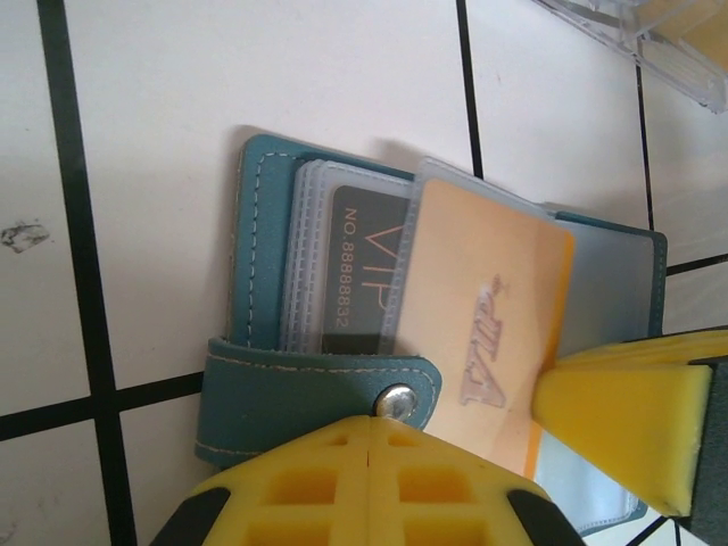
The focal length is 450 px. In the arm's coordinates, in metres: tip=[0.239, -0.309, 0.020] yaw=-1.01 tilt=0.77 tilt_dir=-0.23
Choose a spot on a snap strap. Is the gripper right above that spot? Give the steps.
Snap strap: at (307, 381)
Going straight down, the gripper lands at: (339, 426)
Error right in the picture ≈ -0.016 m
Error up in the picture ≈ 0.015 m
Picture right, in the arm's axes = (cos(yaw), sin(yaw)) = (cos(-1.01), sin(-1.01)) = (0.532, -0.847)
Picture up, in the arm's axes = (-sin(yaw), cos(yaw)) = (0.847, 0.532)
Move = error right × picture right + error up × picture up = -0.016 × (0.532, -0.847) + 0.015 × (0.847, 0.532) = (0.004, 0.022) m
New position = tip + move = (0.239, -0.309) + (0.004, 0.022) = (0.243, -0.287) m
Distance to move = √(0.004² + 0.022²) = 0.022 m
Lined up (within 0.02 m)? 0.022 ≥ 0.02, so no
